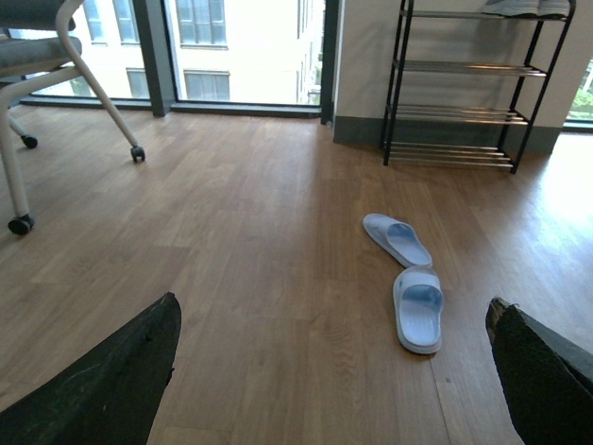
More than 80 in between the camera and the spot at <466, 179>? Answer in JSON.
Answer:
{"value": false}
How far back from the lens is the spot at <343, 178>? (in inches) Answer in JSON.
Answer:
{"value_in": 53.1}
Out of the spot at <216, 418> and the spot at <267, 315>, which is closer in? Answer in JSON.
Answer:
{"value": "spot at <216, 418>"}
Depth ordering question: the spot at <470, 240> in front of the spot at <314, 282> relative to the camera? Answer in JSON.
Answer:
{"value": false}
